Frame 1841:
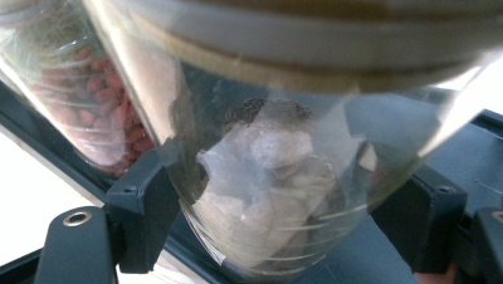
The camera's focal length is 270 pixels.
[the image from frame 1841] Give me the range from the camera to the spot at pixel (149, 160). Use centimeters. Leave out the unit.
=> 8.4
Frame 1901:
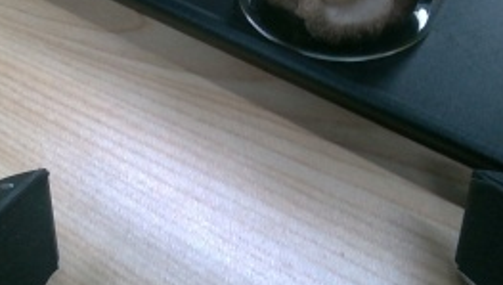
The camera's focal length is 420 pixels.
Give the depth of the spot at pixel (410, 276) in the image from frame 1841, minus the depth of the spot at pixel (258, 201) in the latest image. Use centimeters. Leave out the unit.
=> 3.7
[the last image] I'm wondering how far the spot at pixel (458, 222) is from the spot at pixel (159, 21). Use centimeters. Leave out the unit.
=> 11.2
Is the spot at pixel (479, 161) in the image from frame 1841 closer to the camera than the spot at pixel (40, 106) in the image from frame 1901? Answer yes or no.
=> No.
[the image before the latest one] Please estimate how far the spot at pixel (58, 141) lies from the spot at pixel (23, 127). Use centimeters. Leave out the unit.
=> 2.7
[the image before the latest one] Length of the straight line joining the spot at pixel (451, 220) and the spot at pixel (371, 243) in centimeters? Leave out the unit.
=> 9.8
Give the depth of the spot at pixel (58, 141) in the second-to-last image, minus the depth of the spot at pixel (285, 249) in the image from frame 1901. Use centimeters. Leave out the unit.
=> 8.1
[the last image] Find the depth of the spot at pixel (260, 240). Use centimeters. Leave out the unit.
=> 10.5
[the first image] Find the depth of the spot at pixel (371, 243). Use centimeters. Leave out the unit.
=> 15.8
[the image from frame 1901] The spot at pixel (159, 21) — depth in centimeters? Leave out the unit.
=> 14.6
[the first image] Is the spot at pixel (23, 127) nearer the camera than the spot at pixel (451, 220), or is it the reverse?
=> spot at pixel (451, 220)
